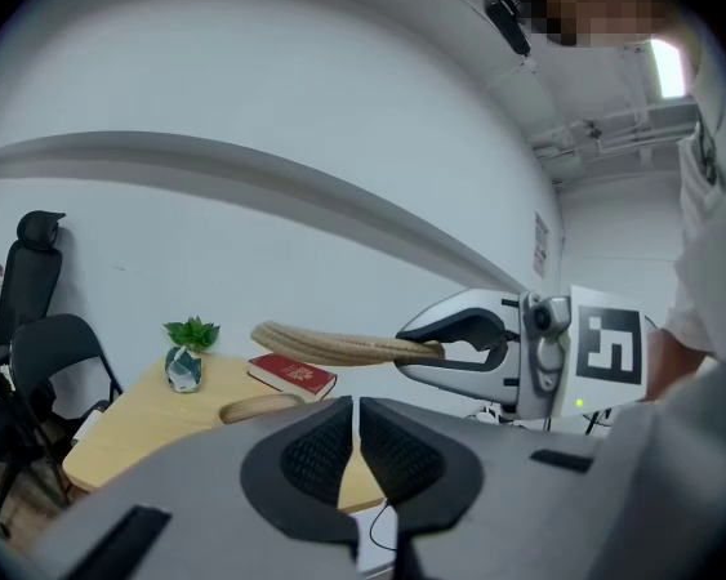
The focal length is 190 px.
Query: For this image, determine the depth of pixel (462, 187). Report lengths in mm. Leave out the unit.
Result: 939
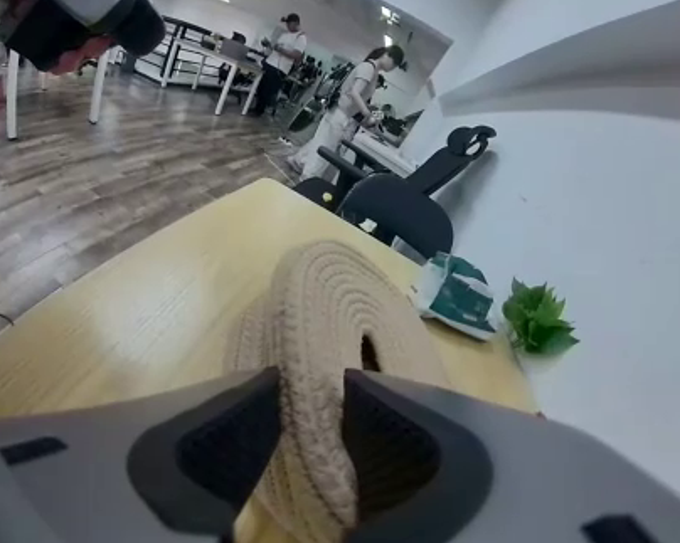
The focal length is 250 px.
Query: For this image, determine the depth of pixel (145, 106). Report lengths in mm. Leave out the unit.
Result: 2045
